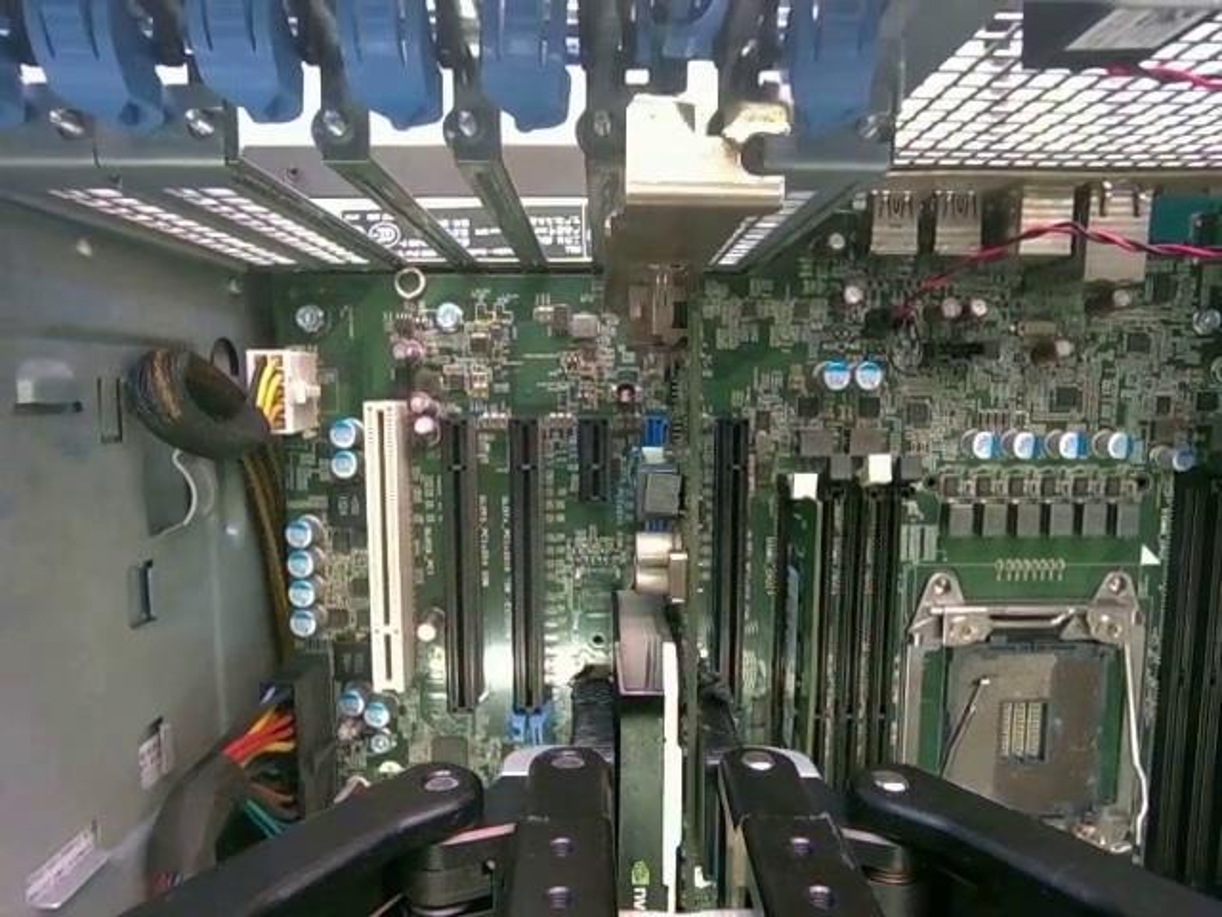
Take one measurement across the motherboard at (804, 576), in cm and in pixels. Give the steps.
True size ≈ 27.1 cm
Edge pixels: (292, 601), (1169, 559)
Apparent size = sqrt((1169 - 292)^2 + (601 - 559)^2) = 878 px
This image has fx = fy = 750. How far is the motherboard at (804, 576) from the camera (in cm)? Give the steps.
Distance from the camera = focal length * true size / apparent size = 750 * 27.1 / 878 = 23.1 cm
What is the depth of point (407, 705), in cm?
23.6
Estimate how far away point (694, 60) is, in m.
0.112
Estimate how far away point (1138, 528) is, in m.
0.233
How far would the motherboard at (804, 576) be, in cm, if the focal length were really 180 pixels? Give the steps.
Distance from the camera = focal length * true size / apparent size = 180 * 27.1 / 878 = 5.6 cm
